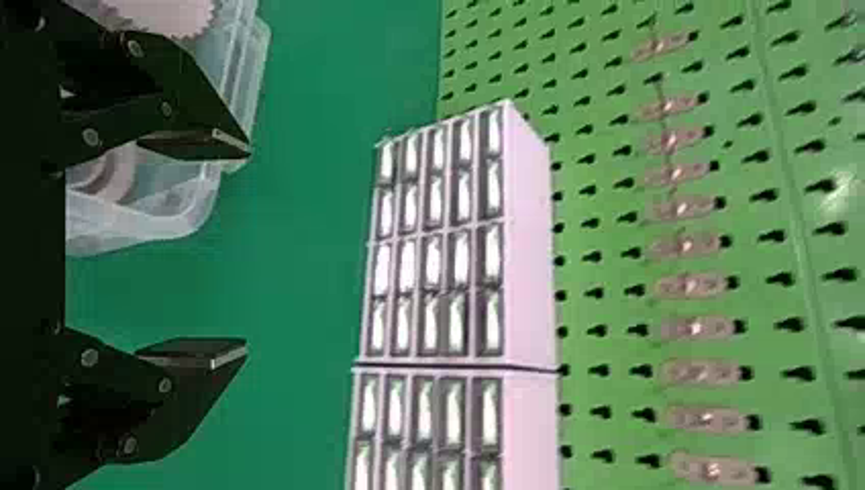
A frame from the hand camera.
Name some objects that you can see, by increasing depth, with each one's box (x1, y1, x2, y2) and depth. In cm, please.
1. clear plastic bin: [65, 0, 271, 257], 31.8 cm
2. green pegboard: [439, 0, 865, 490], 53.0 cm

